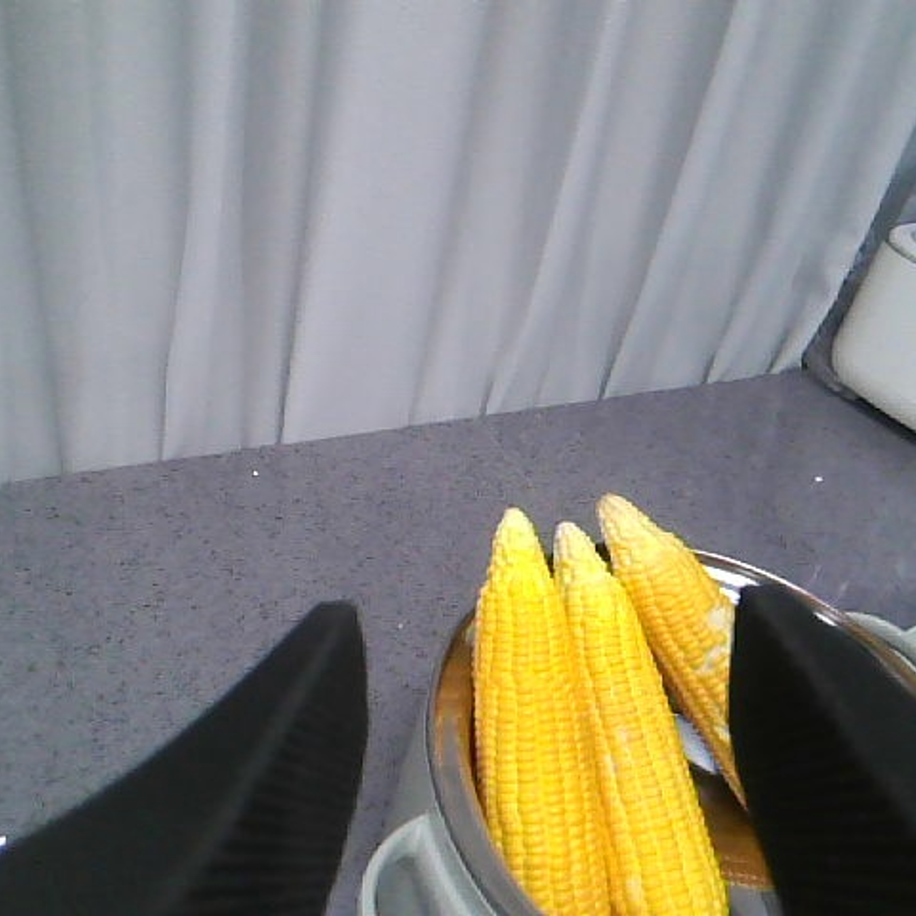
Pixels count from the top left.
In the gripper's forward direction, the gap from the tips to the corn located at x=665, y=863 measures 179 mm.
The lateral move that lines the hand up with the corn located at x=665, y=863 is 50 mm right.
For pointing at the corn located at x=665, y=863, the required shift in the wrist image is down.
